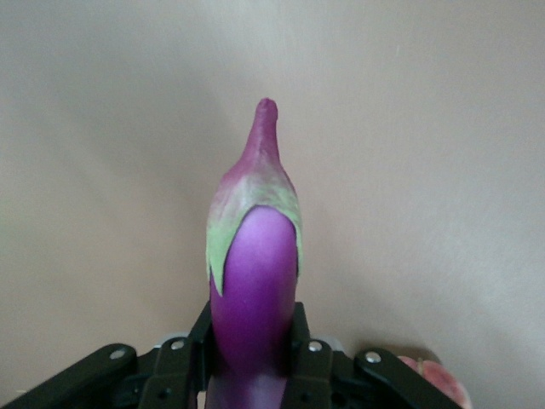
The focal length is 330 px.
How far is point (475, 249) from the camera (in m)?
0.28
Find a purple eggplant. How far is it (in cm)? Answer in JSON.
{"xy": [254, 257], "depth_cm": 10.3}
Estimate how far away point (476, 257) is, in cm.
27.7
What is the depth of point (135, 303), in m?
0.34
